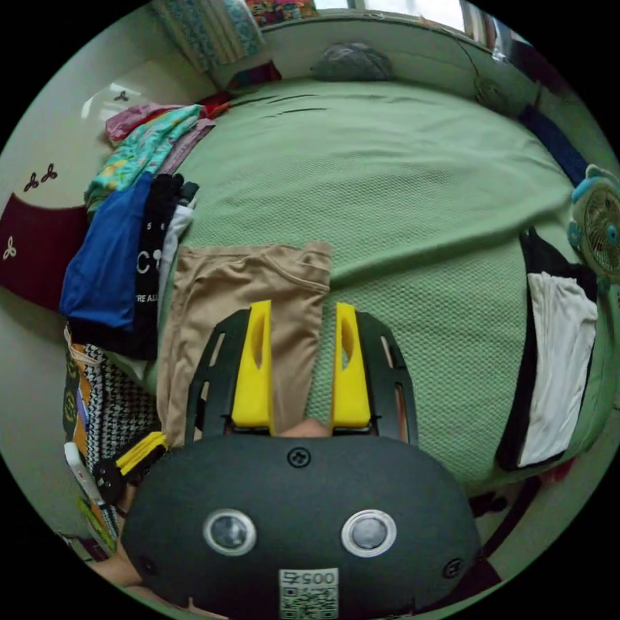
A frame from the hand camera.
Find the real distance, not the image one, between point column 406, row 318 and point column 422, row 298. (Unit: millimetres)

38 millimetres.

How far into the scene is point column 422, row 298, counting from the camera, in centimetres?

24.8 centimetres.

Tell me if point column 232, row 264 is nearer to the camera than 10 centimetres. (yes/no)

No.

